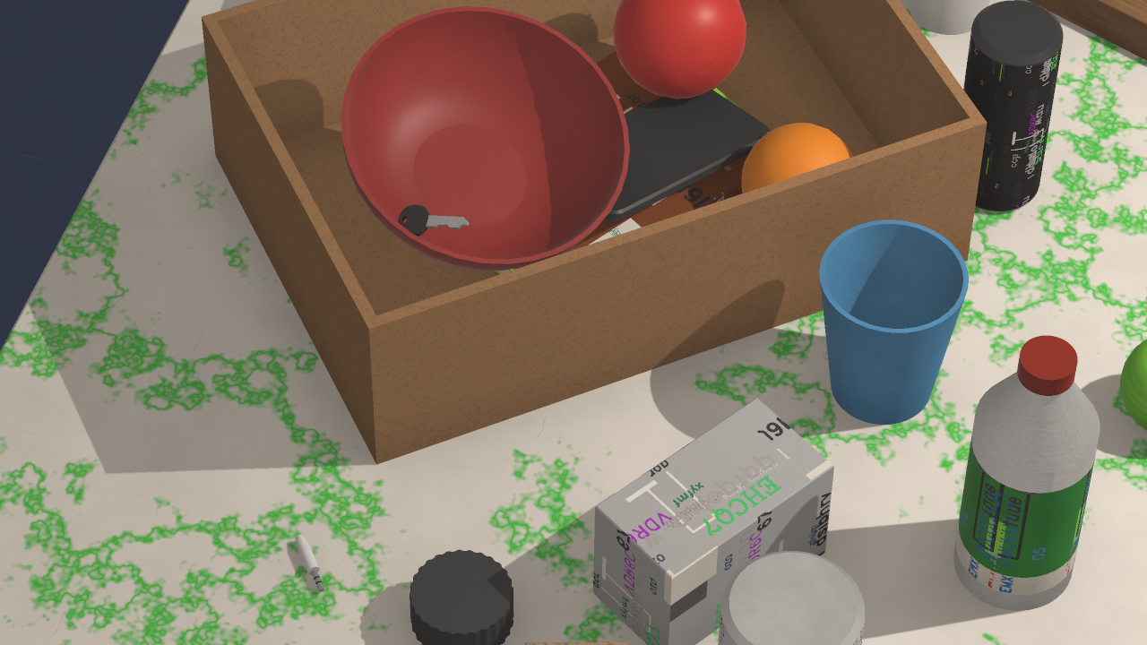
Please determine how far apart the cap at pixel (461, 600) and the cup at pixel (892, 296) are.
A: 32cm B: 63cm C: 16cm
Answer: A
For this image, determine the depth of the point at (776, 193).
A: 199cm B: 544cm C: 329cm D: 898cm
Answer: A
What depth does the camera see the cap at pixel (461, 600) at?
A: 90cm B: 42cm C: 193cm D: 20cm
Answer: C
